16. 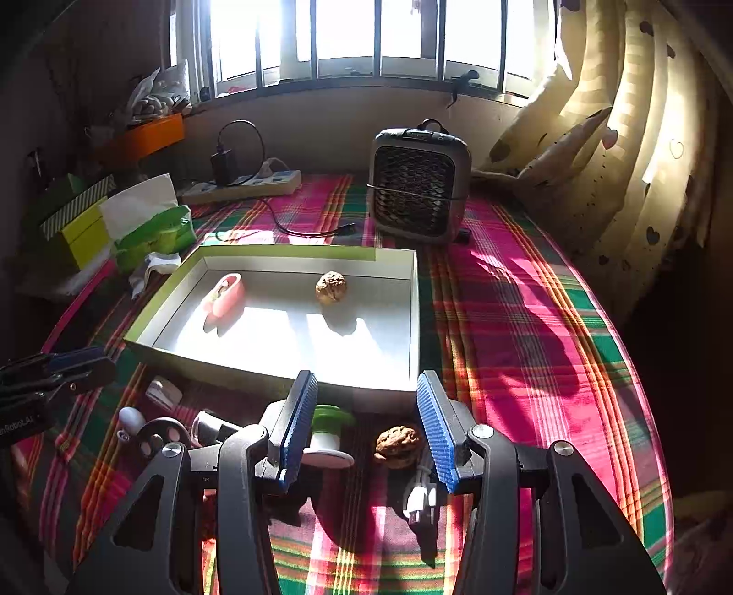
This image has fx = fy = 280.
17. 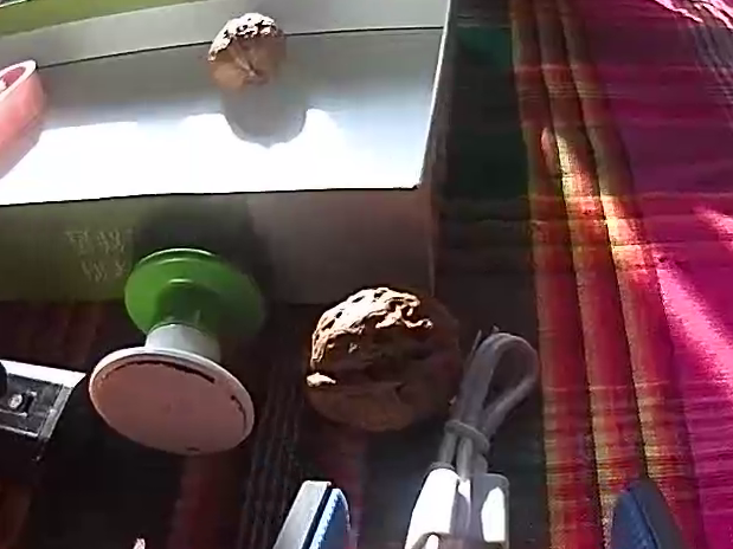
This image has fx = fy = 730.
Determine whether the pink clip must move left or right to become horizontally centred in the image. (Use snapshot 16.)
Right.

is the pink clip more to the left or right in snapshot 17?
Left.

